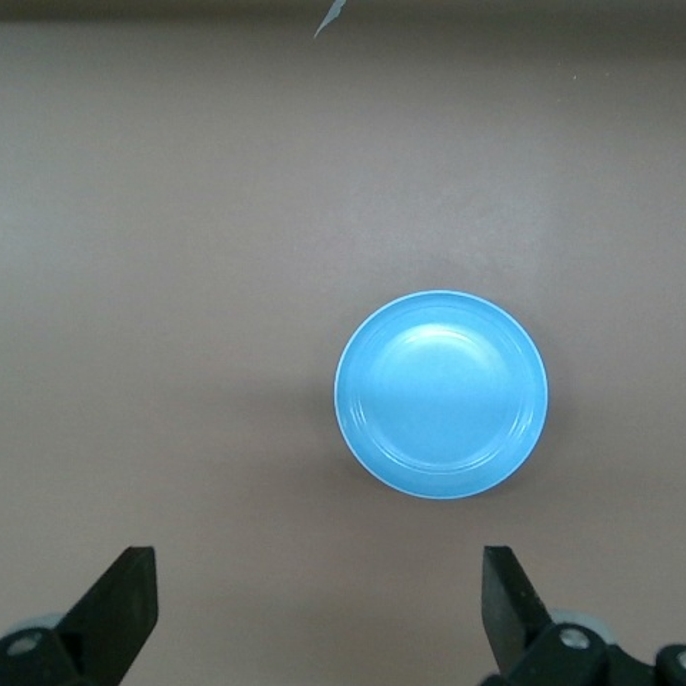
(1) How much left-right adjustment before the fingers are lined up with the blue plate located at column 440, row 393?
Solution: It comes to 9.1 centimetres right.
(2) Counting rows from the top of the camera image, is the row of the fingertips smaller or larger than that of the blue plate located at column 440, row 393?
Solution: The row number is larger for the fingertips.
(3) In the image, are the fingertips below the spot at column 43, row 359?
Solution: Yes.
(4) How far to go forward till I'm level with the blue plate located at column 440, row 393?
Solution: Estimated 37.0 centimetres.
